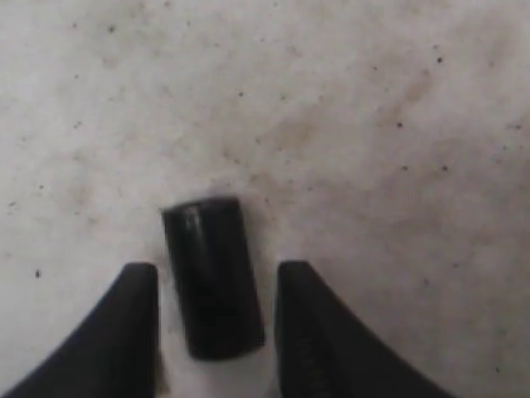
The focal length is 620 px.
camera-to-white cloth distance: 144 mm.
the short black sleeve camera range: 133 mm.
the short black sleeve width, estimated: 18 mm.
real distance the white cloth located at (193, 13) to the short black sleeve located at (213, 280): 61 mm.
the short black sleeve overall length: 35 mm.
